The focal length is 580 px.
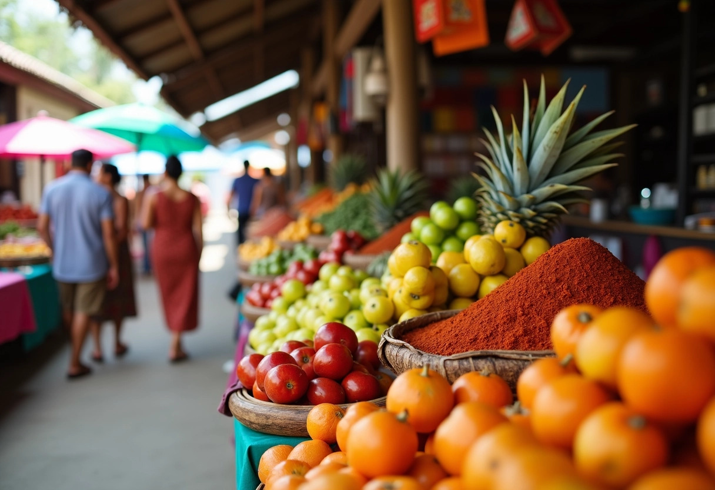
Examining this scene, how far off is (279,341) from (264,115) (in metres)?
23.5

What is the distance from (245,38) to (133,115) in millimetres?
6692

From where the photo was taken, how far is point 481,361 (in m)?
1.40

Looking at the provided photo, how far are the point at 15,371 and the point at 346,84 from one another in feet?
16.5

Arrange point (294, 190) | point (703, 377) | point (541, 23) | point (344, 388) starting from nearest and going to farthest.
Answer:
point (703, 377) < point (344, 388) < point (541, 23) < point (294, 190)

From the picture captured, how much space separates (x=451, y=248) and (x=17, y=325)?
375cm

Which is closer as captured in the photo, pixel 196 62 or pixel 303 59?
pixel 196 62

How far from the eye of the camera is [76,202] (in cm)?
473

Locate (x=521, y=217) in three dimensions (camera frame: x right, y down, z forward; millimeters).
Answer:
(639, -107, 2271)

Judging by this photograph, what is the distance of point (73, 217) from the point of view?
4.75 meters

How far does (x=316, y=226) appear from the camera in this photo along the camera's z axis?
5.19 m

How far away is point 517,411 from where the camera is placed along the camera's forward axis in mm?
1099

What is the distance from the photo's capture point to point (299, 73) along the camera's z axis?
17.4 metres

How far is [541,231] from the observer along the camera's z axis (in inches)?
90.4

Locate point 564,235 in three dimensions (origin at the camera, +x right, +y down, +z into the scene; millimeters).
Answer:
(2560, -113, 7191)

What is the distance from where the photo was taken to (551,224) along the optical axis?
2289mm

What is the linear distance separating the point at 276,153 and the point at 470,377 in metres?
17.0

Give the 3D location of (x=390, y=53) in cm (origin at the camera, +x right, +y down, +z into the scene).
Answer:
(29, -173, 526)

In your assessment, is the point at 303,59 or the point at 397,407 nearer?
the point at 397,407

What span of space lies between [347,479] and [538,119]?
169 centimetres

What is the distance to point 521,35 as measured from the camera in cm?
473

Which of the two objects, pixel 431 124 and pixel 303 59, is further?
pixel 303 59

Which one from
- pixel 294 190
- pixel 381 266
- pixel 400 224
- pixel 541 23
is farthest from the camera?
pixel 294 190
